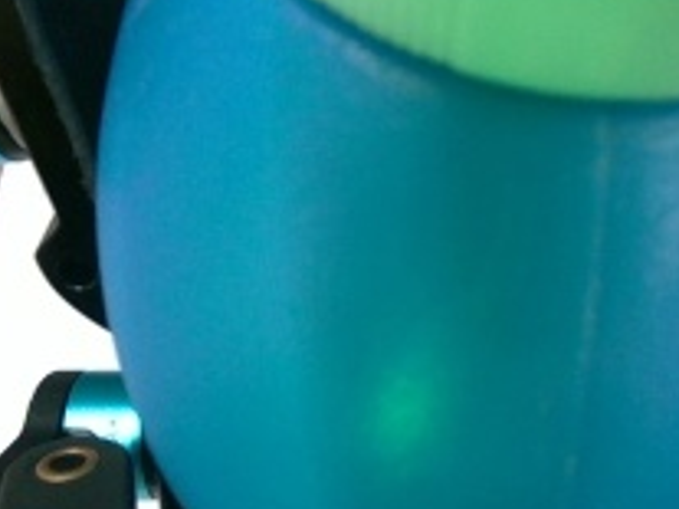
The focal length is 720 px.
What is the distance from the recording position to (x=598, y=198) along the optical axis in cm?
4.6

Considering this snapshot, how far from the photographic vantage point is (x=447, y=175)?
0.047m

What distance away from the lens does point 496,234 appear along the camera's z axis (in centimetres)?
4.7

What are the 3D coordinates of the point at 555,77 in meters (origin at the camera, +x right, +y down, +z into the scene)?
(0.014, -0.011, 0.045)

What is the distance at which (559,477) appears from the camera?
0.168 feet

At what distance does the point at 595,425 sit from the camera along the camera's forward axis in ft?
0.164

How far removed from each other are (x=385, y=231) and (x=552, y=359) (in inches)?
0.57

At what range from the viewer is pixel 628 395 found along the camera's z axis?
49 mm

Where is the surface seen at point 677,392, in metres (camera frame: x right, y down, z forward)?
(0.024, 0.010, 0.050)

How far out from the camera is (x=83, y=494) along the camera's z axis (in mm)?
66

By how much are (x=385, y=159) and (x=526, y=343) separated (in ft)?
0.052

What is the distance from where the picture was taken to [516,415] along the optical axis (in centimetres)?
5.0

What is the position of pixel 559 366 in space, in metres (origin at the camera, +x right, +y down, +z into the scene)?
(0.015, 0.008, 0.049)

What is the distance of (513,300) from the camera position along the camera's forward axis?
0.158 feet

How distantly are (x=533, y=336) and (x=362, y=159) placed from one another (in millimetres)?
17
